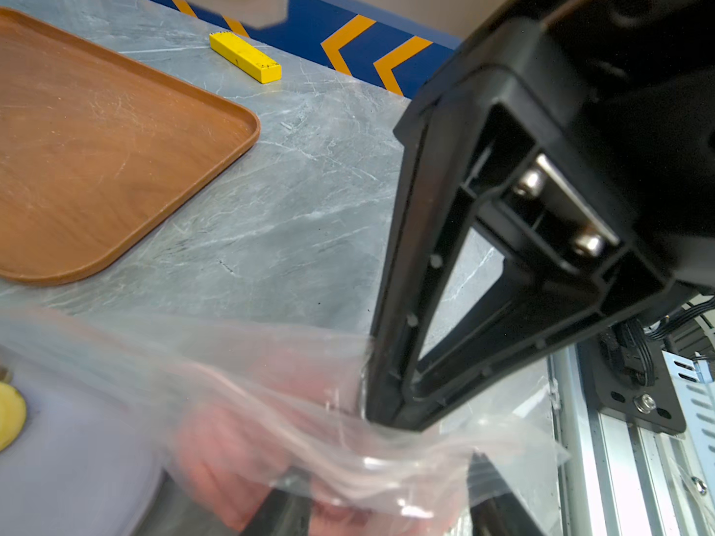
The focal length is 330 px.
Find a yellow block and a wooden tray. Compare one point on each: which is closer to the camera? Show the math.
Yellow block: pixel (253, 61), depth ~ 37.2 cm
Wooden tray: pixel (76, 143), depth ~ 25.3 cm
Comparison: 25.3 < 37.2
Closer: wooden tray
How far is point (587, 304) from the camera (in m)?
0.084
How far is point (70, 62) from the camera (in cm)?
30.9
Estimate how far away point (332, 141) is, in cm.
34.2
